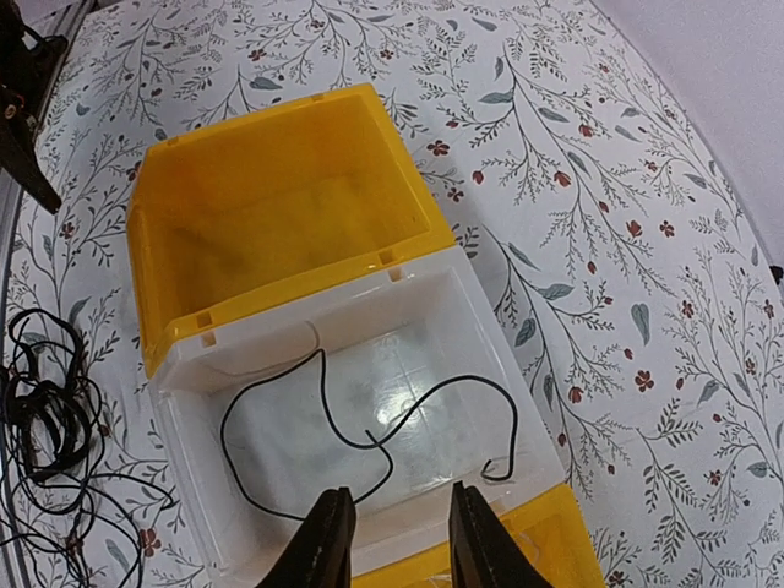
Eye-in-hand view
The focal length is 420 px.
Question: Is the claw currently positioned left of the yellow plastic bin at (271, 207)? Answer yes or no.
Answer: No

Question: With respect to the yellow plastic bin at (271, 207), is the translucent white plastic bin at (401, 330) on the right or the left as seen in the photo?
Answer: Right

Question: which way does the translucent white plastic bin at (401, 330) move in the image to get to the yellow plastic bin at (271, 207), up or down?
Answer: Up

